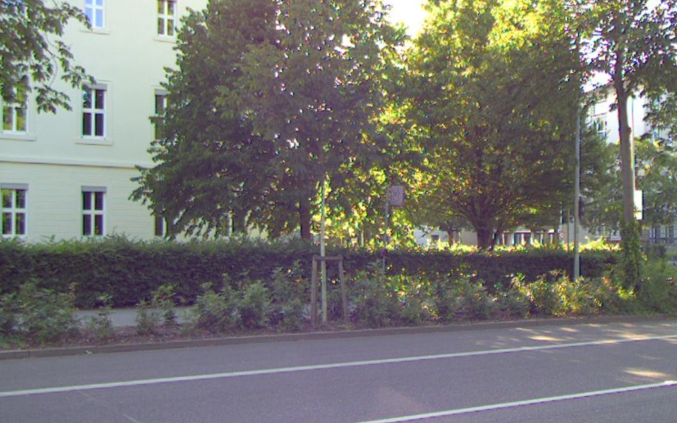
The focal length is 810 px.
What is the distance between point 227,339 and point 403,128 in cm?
1262

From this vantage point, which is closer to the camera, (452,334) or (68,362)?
(68,362)

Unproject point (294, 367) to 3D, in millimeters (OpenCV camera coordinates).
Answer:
(-525, 1784, 9539)

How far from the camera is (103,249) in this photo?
18248mm

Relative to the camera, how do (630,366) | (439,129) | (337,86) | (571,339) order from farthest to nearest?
(439,129), (337,86), (571,339), (630,366)

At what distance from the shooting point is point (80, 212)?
40.2 metres

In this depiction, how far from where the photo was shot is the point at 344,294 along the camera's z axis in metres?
16.4

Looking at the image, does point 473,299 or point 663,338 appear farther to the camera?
point 473,299

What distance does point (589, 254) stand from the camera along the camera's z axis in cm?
2649

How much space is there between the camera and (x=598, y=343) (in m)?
11.8

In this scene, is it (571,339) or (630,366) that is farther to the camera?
(571,339)

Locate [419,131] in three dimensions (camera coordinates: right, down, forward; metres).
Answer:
(2.38, -2.26, 23.84)

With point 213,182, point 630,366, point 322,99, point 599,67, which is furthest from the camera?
point 213,182

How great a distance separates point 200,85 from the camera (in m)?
22.8

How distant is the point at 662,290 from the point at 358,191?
28.1ft

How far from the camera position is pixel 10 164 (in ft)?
103

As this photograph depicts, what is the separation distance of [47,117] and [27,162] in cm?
191

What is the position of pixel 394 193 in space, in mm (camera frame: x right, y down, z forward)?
(1476, -444, 21432)

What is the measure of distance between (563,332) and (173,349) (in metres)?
6.47

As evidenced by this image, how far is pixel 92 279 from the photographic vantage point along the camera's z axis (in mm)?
18169

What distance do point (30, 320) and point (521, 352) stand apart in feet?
23.7

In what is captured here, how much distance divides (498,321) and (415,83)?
34.6 feet

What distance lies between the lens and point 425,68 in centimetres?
2556
